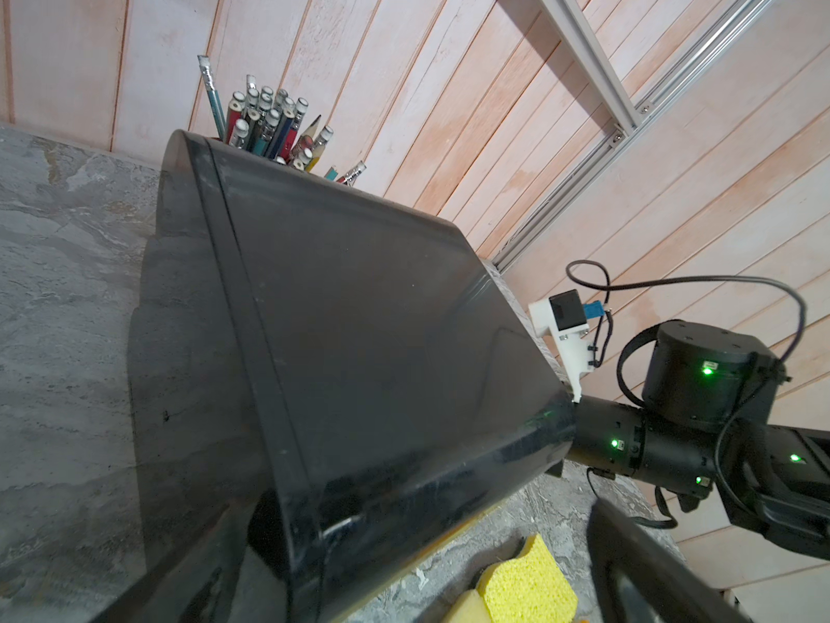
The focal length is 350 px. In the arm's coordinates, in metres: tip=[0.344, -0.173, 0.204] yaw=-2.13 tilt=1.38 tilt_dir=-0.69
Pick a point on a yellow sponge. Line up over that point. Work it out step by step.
Yellow sponge: at (525, 591)
Spot straight below the gripper: (385, 537)
Offset right in the picture ≈ 0.235 m
Offset up in the picture ≈ 0.053 m (measured parallel to the ground, though from here the point appears below the landing spot)
Picture right, in the arm's axes = (cos(yaw), sin(yaw)) = (cos(-2.13), sin(-2.13)) = (-0.531, -0.848)
Picture up, in the arm's axes = (-sin(yaw), cos(yaw)) = (0.848, -0.531)
Move = offset right × picture right + offset up × picture up = 0.235 × (-0.531, -0.848) + 0.053 × (0.848, -0.531) = (-0.080, -0.227) m
Target = tip + move = (0.344, -0.173) + (-0.080, -0.227) = (0.264, -0.400) m
Length of the move = √((-0.080)² + (-0.227)²) = 0.241 m
Lined up before moving (within 0.02 m)? 0.241 ≥ 0.02, so no
